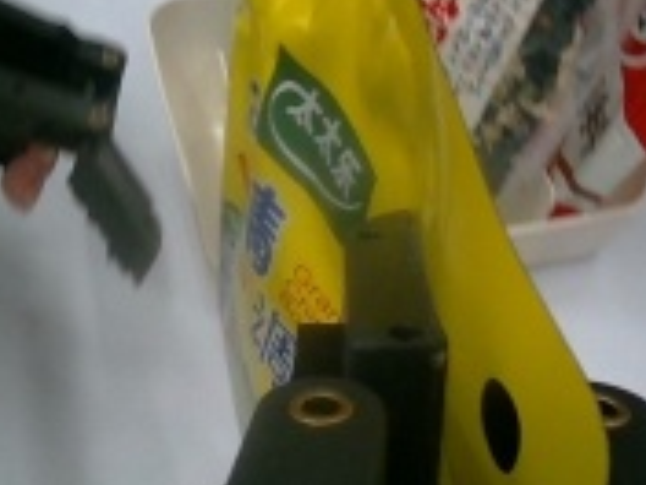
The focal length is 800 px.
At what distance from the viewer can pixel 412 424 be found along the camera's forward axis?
80mm

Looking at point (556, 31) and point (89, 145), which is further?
point (556, 31)

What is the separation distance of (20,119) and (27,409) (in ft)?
0.528

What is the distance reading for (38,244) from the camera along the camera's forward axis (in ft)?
1.301

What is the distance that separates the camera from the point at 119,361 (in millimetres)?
362

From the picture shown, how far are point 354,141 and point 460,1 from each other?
220 millimetres

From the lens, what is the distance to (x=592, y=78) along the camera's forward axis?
31.8cm

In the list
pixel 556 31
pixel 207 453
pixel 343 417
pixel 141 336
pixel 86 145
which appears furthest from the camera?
pixel 141 336

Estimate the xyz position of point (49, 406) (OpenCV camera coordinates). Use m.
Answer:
(-0.118, 0.071, 0.347)

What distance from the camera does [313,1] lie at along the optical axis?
0.121m

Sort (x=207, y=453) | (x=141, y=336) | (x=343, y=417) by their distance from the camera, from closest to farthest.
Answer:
1. (x=343, y=417)
2. (x=207, y=453)
3. (x=141, y=336)

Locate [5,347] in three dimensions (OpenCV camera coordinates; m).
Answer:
(-0.143, 0.047, 0.362)

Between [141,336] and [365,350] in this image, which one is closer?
[365,350]

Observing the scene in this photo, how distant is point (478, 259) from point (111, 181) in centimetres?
17.7

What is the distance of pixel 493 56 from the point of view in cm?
32.1

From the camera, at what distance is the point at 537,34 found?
30.9 cm

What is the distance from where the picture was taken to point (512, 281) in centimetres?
7.3

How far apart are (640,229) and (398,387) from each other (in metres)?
0.400

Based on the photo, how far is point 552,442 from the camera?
0.066m

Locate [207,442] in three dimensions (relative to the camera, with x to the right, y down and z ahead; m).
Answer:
(-0.049, 0.086, 0.343)

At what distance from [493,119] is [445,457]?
0.886 ft

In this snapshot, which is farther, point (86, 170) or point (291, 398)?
point (86, 170)

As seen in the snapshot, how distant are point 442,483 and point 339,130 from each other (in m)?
0.056
